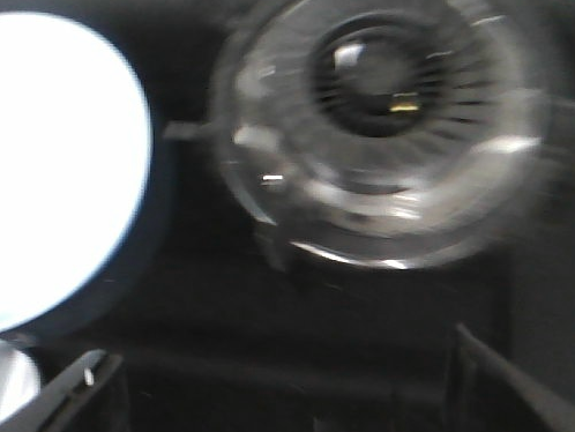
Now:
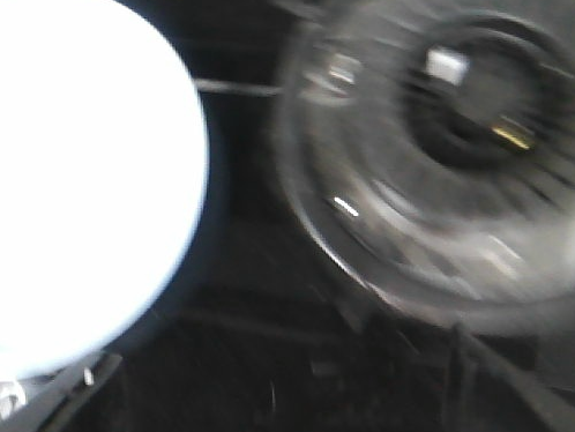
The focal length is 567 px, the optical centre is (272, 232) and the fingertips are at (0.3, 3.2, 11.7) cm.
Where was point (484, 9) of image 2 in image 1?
[361, 12]
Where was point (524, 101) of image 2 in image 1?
[411, 70]
